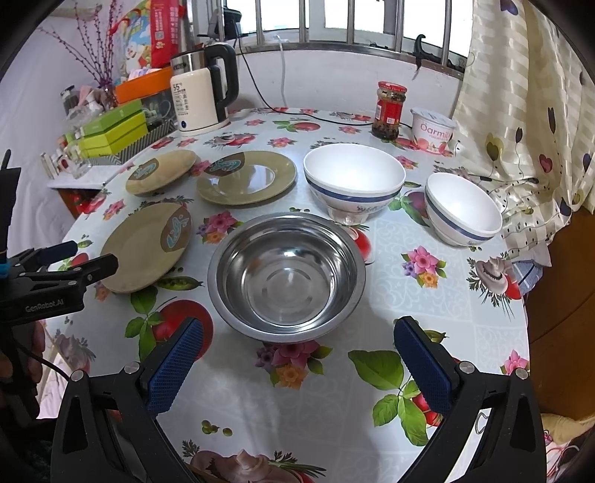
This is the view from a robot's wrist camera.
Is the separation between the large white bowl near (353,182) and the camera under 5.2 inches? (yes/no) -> No
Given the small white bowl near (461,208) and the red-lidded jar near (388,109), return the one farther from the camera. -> The red-lidded jar is further away.
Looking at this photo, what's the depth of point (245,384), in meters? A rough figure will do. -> Somewhere near 0.16 meters.
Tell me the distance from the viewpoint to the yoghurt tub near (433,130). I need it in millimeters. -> I'd estimate 383 millimeters.
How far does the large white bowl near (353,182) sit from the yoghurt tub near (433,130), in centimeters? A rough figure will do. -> Roughly 31 centimeters.
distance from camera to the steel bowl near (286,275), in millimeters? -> That's 223 millimeters.
